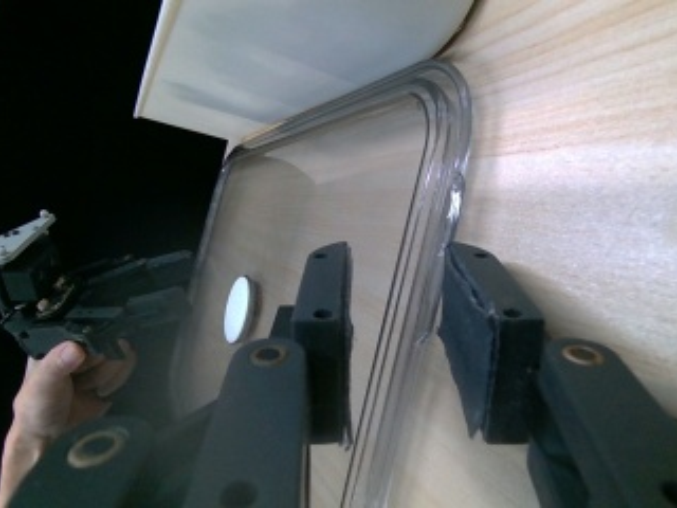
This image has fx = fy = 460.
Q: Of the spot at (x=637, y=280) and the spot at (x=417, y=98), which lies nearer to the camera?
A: spot at (x=637, y=280)
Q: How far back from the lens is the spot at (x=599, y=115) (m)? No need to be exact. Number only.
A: 0.09
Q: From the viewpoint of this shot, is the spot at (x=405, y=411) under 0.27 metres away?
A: yes
